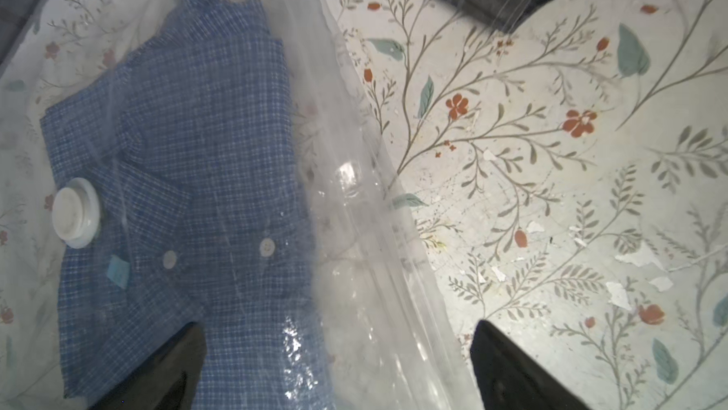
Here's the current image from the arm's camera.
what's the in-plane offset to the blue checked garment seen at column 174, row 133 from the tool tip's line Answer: The end effector points straight at the blue checked garment seen at column 174, row 133 after shifting 0.131 m to the left and 0.018 m up.
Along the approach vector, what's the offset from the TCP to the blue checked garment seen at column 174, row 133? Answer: The remaining forward travel before the fingers are even with the blue checked garment seen at column 174, row 133 is 0.153 m.
